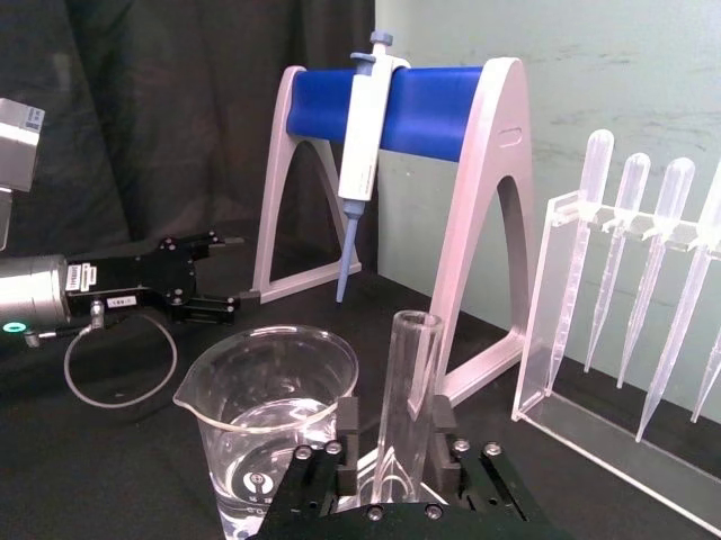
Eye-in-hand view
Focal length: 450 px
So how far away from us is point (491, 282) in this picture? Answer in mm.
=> 874
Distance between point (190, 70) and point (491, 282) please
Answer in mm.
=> 666
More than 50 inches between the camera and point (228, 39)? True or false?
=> false
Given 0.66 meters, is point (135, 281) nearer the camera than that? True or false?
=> true
